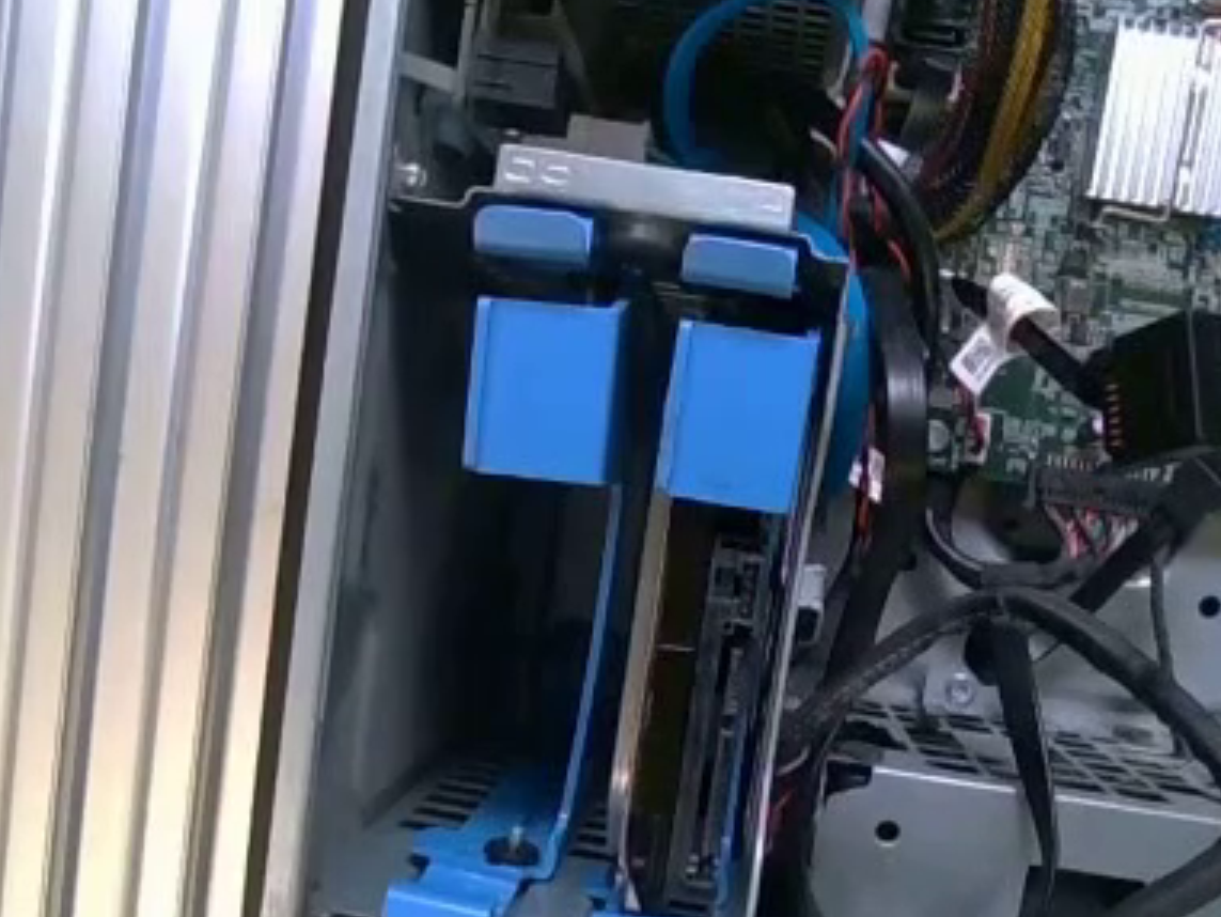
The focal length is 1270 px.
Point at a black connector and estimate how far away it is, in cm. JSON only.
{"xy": [1168, 367], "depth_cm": 12.7}
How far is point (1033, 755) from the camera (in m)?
0.247
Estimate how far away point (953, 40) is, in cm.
30.1
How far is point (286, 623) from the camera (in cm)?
18.1
